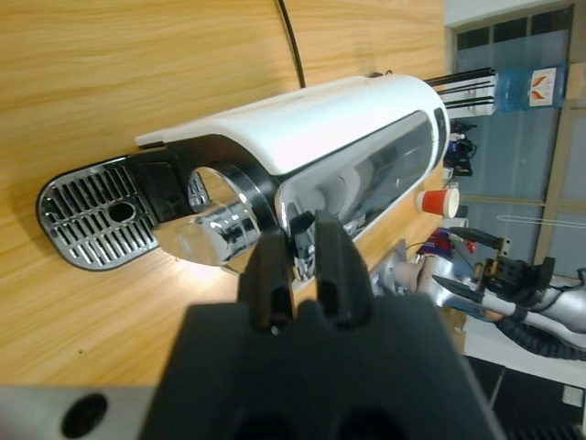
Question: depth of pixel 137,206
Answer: 0.245 m

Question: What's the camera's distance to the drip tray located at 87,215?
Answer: 0.219 m

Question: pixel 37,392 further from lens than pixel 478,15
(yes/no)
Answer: no

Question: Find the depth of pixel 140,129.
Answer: 0.259 m

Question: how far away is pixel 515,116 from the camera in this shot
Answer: 2.145 m

